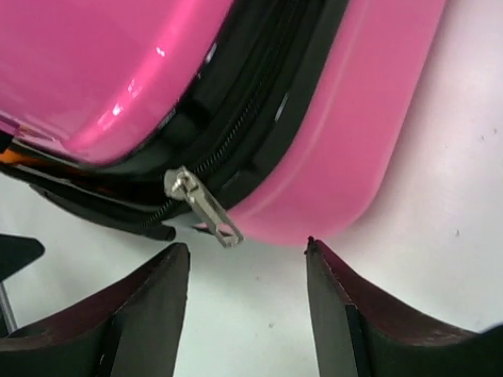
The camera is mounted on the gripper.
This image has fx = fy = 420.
the zipper track left/right from fingers (metres) = 0.015 to the right
end effector to the zipper track axial (metres) = 0.070
